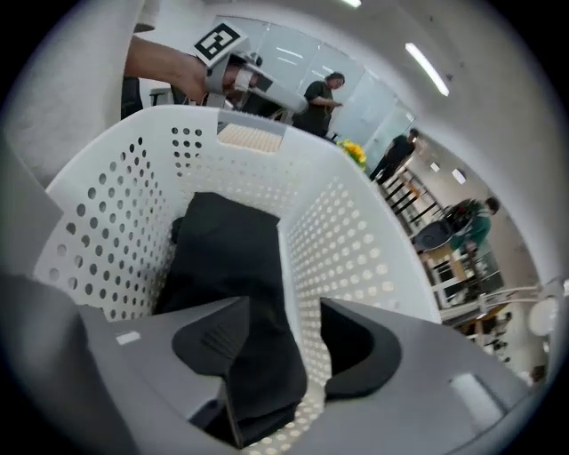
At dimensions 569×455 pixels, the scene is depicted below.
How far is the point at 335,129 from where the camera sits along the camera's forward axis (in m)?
2.727

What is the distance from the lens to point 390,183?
3.114m

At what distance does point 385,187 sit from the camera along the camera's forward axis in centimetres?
324.5

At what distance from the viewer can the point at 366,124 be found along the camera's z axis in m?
2.545

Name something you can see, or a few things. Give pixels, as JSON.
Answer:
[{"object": "basket wall", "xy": [356, 240]}, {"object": "black laundry", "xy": [240, 259]}]

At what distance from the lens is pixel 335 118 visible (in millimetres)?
2505
